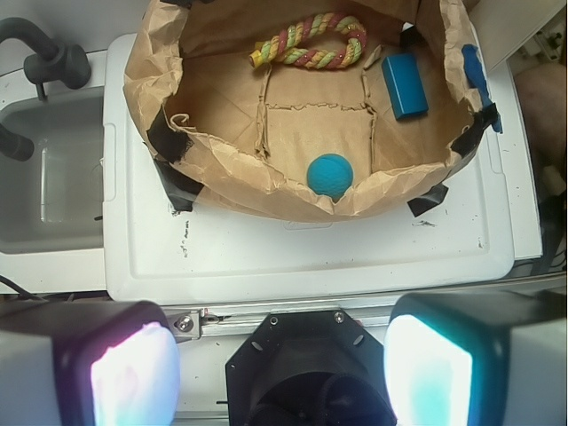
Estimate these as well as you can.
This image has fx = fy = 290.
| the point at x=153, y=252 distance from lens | 29.5 centimetres |
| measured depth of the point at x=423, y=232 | 28.8 centimetres |
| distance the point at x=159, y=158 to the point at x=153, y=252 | 13.5 centimetres |
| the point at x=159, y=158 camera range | 19.2 centimetres |
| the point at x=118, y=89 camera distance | 31.6 centimetres |
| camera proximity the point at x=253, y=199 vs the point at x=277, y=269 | the point at x=253, y=199 |
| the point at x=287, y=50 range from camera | 29.0 centimetres |
